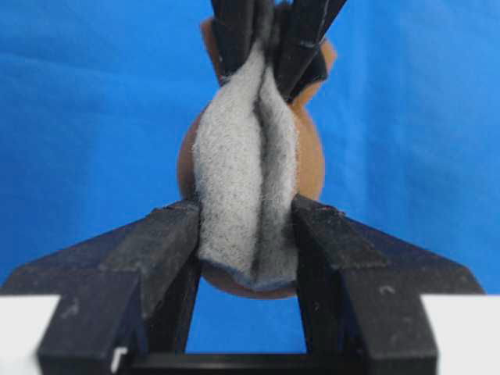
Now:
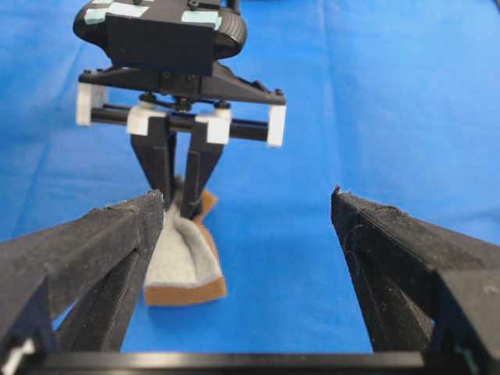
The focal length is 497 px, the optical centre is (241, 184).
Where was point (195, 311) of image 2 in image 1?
hidden
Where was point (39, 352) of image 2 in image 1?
on the gripper
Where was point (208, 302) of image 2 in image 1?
hidden
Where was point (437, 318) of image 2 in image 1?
on the gripper
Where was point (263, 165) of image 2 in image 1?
hidden
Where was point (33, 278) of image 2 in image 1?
on the gripper
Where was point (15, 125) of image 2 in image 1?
out of view
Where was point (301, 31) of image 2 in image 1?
out of view
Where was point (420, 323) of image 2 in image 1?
on the gripper
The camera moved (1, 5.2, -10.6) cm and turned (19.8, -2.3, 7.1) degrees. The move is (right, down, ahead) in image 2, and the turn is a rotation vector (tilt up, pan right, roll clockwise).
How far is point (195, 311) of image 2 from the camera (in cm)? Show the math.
In image 1: hidden, so can't triangulate
Depth by eye ≈ 35.9 cm
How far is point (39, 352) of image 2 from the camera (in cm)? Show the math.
In image 1: it moves with the camera, so can't triangulate
Depth by eye ≈ 8.8 cm
